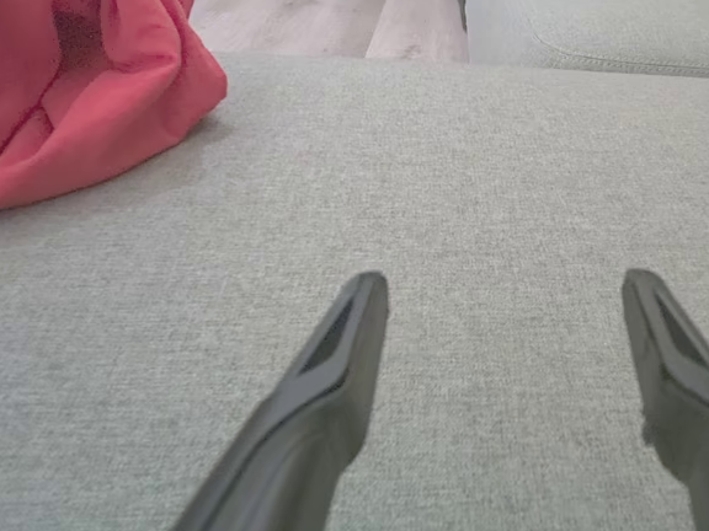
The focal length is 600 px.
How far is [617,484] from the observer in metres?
0.15

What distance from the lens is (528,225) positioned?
0.24 meters

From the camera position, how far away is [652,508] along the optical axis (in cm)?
14.8

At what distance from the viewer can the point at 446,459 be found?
165 mm

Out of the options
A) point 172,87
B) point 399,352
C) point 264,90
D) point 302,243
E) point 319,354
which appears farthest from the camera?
point 264,90

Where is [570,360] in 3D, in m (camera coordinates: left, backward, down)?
(-0.068, -0.184, 0.031)

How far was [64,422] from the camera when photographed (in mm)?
186

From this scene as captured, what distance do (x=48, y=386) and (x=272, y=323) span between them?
0.206 feet

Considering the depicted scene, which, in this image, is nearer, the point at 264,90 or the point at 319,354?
the point at 319,354

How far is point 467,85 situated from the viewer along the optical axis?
36.9 centimetres

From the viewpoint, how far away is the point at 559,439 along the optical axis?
0.17m

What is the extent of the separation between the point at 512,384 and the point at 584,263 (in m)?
0.07

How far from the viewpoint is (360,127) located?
0.32m

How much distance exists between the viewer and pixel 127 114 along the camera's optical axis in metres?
0.27

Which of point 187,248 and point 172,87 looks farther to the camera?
point 172,87

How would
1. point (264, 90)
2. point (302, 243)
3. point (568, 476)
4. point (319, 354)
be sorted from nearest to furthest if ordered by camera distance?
point (319, 354) < point (568, 476) < point (302, 243) < point (264, 90)

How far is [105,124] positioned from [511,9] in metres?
0.65

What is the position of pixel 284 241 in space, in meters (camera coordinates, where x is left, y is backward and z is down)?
(0.025, -0.239, -0.009)

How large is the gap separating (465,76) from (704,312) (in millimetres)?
247

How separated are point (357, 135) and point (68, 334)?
15.6 cm

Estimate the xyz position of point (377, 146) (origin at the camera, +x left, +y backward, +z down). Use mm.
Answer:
(-12, -296, -58)

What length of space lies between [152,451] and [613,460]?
125mm

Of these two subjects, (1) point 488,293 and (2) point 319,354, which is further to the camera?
(1) point 488,293
